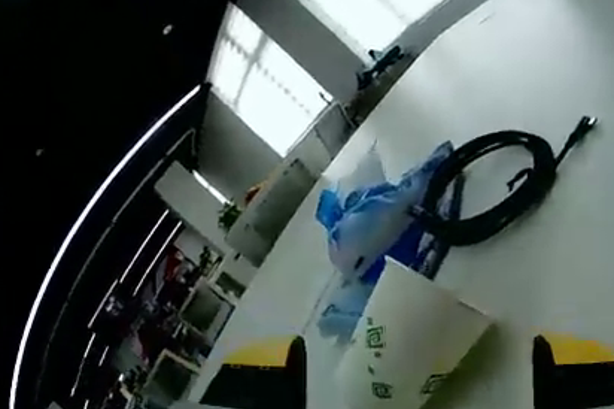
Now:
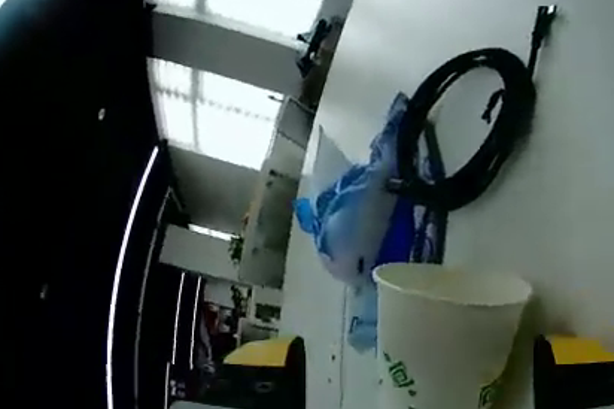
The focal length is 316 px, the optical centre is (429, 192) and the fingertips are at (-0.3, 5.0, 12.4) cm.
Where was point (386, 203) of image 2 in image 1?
[403, 221]
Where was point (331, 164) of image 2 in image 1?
[369, 173]
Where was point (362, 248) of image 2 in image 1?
[368, 249]
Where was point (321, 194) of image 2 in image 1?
[354, 191]
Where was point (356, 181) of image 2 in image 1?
[386, 194]
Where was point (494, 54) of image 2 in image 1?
[534, 140]
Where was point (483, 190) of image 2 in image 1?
[486, 238]
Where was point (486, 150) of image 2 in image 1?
[499, 209]
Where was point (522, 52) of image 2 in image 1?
[556, 146]
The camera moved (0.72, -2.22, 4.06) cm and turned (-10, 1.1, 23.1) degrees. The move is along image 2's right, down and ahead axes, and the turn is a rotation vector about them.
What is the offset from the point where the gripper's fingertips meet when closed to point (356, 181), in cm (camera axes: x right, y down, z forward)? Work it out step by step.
In image 1: (386, 194)
Lens distortion: small
Corrected for the turn = (386, 194) rotated by (10, -1.1, -23.1) degrees = (373, 158)
Parallax in y = 158 − 181 = -23 px
Pixels from centre = 158 − 192 = -34 px
Depth = (focal length × move down − pixels from centre × move ahead) / parallax = (316 × (-2.22) − (-34) × 4.06) / (-23) = (-701.52 − (-138.04)) / (-23) = -563.48 / (-23) = 24.5 cm
Right of the camera = (x − centre x) × depth / focal length = (356 − 429) × 24.5 / 316 = -5.7 cm
Down from the camera = (y − centre y) × depth / focal length = (181 − 192) × 24.5 / 316 = -0.9 cm
Offset = (right, down, depth) − fingertips = (-5.7, -0.9, 24.5) − (-0.3, 5.0, 12.4) = (-5.4, -5.9, 12.1) cm
Between the fingers? no
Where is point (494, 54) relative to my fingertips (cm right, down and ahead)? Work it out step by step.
In image 1: (534, 140)
Lens distortion: too large to triangulate
Depth ≈ 20.8 cm
Right of the camera ≈ 4.6 cm
Down from the camera ≈ -9.9 cm
Offset = (right, down, depth) − fingertips = (4.6, -9.9, 20.8) − (-0.3, 5.0, 12.4) = (4.9, -14.9, 8.4) cm
Between the fingers? no
